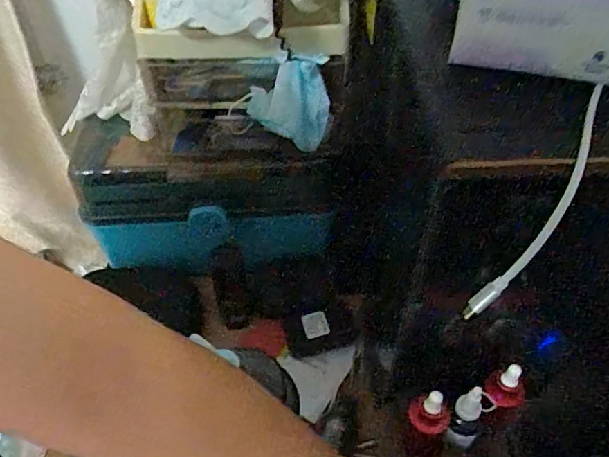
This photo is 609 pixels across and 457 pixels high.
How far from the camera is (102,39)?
58.6 centimetres

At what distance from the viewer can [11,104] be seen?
2.441ft

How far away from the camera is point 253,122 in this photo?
0.562m

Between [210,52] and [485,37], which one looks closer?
[485,37]

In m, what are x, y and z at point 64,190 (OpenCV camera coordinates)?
(-0.372, -0.058, 0.811)

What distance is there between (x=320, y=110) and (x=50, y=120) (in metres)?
0.466

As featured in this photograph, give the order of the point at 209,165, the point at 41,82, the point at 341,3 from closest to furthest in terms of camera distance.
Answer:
1. the point at 341,3
2. the point at 209,165
3. the point at 41,82

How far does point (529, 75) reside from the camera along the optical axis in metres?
0.359

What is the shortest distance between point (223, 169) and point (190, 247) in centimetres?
11.8

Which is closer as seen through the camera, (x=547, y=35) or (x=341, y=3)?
(x=547, y=35)

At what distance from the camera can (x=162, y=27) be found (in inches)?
19.20

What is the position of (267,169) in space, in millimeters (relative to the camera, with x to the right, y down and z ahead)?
(-44, -70, 616)

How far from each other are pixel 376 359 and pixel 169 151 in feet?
1.156

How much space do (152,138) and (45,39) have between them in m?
0.301

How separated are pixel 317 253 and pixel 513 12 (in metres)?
0.385

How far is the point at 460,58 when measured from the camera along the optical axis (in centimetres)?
36.2

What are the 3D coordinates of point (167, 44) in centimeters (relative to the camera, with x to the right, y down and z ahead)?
(-13.8, -18.5, 52.7)

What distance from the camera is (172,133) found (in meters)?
0.595

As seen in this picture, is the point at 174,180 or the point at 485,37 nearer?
the point at 485,37

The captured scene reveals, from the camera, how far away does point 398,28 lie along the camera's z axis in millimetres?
547

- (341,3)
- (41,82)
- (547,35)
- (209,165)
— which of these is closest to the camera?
(547,35)

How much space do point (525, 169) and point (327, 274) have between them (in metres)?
0.287

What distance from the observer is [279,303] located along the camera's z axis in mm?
681
